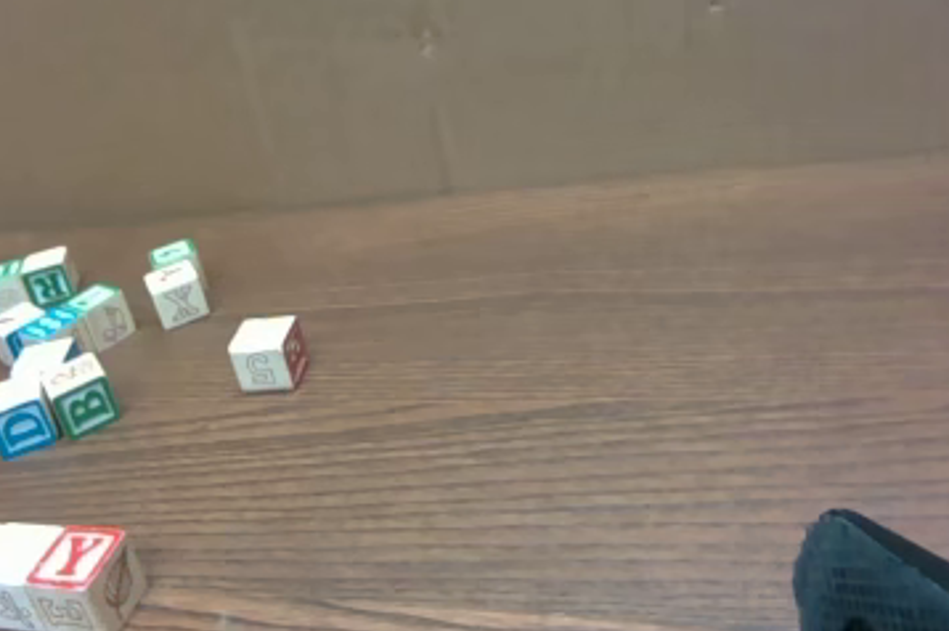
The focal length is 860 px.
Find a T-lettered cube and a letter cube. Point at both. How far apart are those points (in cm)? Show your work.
T-lettered cube: at (269, 345), depth ≈ 45.4 cm
Letter cube: at (19, 425), depth ≈ 45.6 cm
Difference in the image plane ≈ 14.0 cm
Depth difference = 45.6 - 45.4 = 0.2 cm
Distance = sqrt(difference in the image plane^2 + depth difference^2) = sqrt(14.0^2 + 0.2^2) = 14.0 cm
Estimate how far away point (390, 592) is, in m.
0.326
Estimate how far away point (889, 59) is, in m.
0.531
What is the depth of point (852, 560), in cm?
8.7
